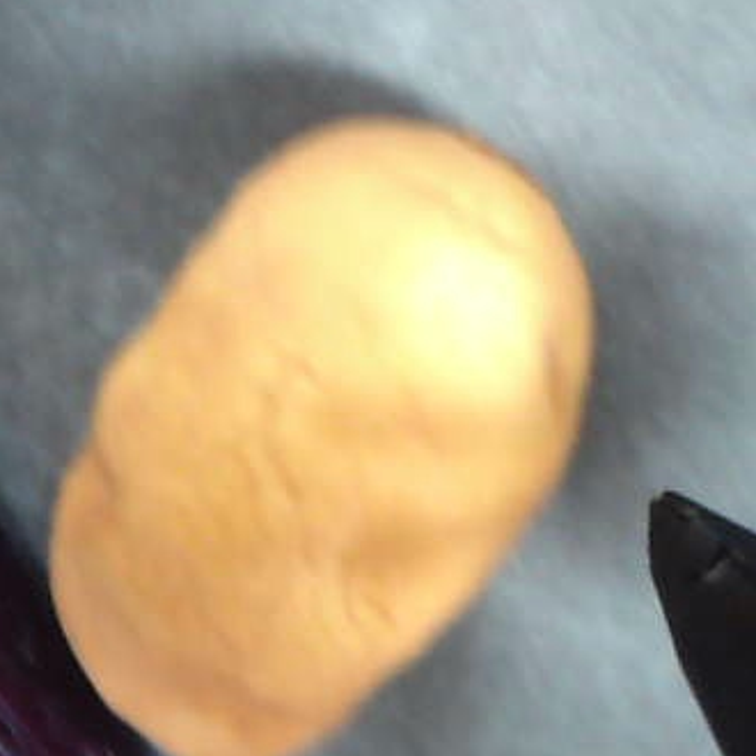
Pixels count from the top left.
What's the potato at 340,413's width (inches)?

2.3 inches

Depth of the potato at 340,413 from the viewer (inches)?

5.0 inches

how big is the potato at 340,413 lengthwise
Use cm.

9.6 centimeters

